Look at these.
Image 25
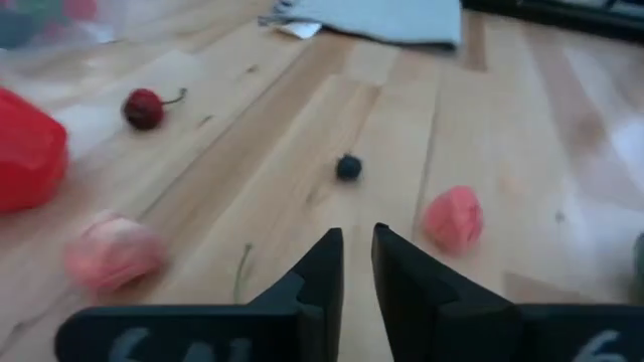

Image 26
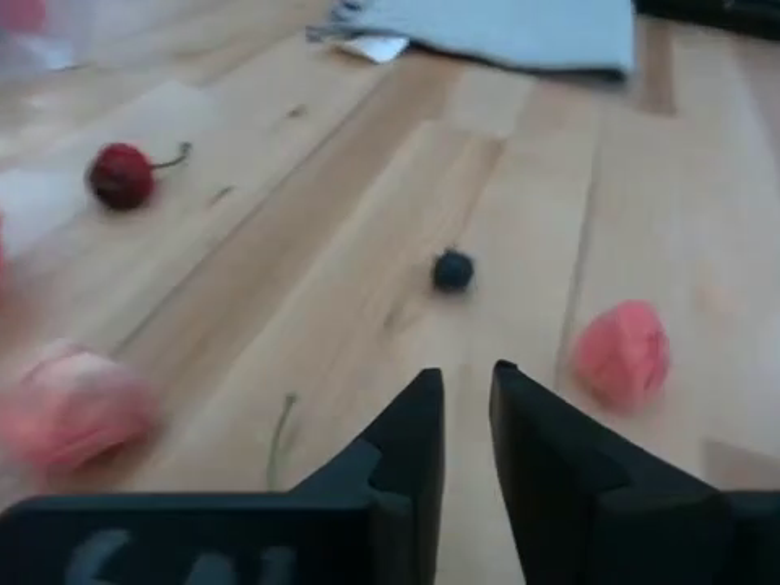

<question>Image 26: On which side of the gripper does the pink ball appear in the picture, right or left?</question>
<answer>left</answer>
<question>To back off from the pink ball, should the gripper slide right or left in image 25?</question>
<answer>right</answer>
